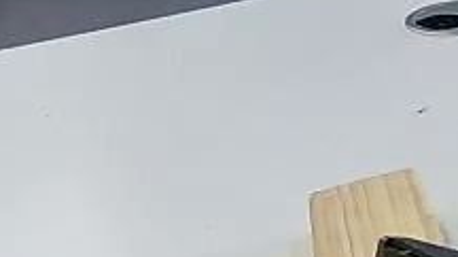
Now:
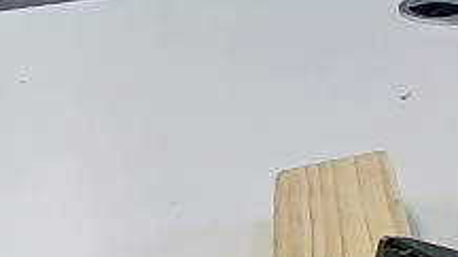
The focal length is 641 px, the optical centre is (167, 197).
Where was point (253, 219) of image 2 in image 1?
[289, 239]
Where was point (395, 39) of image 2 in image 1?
[404, 53]
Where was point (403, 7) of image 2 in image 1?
[410, 21]
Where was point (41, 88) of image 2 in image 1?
[67, 121]
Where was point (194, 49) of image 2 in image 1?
[210, 74]
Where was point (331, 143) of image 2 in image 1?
[355, 160]
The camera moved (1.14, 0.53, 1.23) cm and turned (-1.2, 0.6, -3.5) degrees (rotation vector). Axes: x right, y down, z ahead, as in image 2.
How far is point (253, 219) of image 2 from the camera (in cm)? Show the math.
Match in image 1: (289, 239)
Lens distortion: small
Without the rotation = (289, 239) rotated by (1.2, -0.6, 3.5) degrees = (280, 233)
Shift in x = 280 − 253 = 27 px
Pixels from centre = 280 − 167 = 113 px
Depth = (focal length × move right − pixels from centre × move ahead) / shift = (641 × 1.14 − 113 × 1.23) / 27 = (730.74 − 138.99) / 27 = 591.75 / 27 = 21.9 cm
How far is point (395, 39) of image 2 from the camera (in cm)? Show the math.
Match in image 1: (404, 53)
Lens distortion: small
Without the rotation = (404, 53) rotated by (1.2, -0.6, 3.5) degrees = (406, 54)
Shift in y = 54 − 39 = 15 px
Pixels from centre = 54 − 197 = -143 px
Depth = (focal length × move down − pixels from centre × move ahead) / shift = (641 × 0.53 − (-143) × 1.23) / 15 = (339.73 − (-175.89)) / 15 = 515.62 / 15 = 34.4 cm
